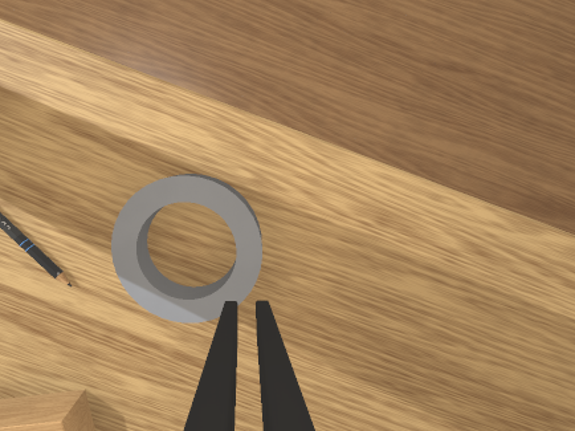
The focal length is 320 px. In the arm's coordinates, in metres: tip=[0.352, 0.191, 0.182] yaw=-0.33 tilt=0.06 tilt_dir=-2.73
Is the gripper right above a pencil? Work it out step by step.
Pencil: pixel (8, 227)
Going straight down, the gripper lands at: (251, 249)
Offset right in the image ≈ -0.198 m
Offset up in the image ≈ 0.014 m
Image right, in the arm's axes = (cos(yaw), sin(yaw)) = (cos(-0.33), sin(-0.33)) = (0.946, -0.324)
Image up, in the arm's axes = (-sin(yaw), cos(yaw)) = (0.324, 0.946)
Move = offset right · image right + offset up · image up = -0.198 · (0.946, -0.324) + 0.014 · (0.324, 0.946) = (-0.183, 0.077) m
New position = tip + move = (0.352, 0.191) + (-0.183, 0.077) = (0.169, 0.268) m
Distance to move = √((-0.183)² + 0.077²) = 0.199 m
Lined up (within 0.02 m)? 0.199 ≥ 0.02, so no
